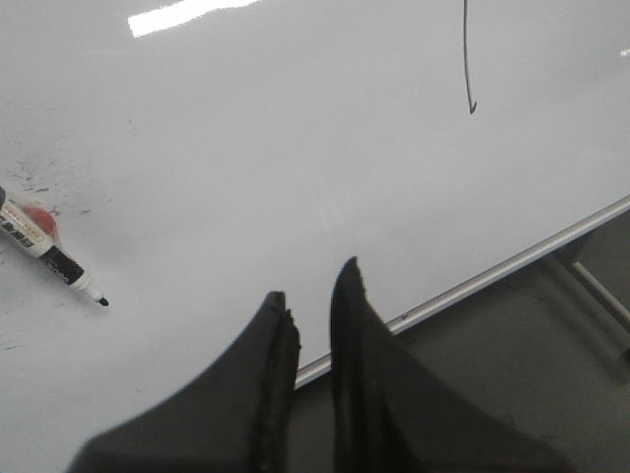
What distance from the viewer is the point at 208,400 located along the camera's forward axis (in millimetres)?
74

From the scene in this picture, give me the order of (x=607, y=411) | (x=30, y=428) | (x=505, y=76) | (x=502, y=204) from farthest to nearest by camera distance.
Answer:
(x=607, y=411)
(x=502, y=204)
(x=505, y=76)
(x=30, y=428)

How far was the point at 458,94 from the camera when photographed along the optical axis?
1.435 ft

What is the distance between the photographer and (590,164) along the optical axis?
0.522m

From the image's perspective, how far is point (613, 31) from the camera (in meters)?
0.475

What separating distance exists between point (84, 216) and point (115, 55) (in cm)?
11.5

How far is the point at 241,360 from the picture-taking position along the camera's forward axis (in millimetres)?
90

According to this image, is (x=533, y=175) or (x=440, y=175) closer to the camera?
(x=440, y=175)

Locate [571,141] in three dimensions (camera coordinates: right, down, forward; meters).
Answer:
(0.263, -0.075, 0.502)

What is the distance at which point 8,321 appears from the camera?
0.349 metres

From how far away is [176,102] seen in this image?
0.351 metres

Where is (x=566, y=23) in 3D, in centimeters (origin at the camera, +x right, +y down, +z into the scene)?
(23.4, -17.8, 45.4)

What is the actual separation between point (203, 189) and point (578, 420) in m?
1.105

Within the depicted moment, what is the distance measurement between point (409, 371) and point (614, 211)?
571 millimetres

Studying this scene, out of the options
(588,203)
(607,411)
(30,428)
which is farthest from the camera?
(607,411)

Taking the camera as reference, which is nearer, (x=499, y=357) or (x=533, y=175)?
(x=533, y=175)

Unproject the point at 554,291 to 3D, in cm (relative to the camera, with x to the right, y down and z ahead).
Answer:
(63.7, 20.4, 129.7)

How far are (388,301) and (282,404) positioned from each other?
395 millimetres

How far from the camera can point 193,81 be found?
0.351 metres

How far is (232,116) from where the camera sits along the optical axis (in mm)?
369

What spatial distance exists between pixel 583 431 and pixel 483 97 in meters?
0.974

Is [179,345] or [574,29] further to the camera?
[574,29]

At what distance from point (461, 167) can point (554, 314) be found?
97.6cm
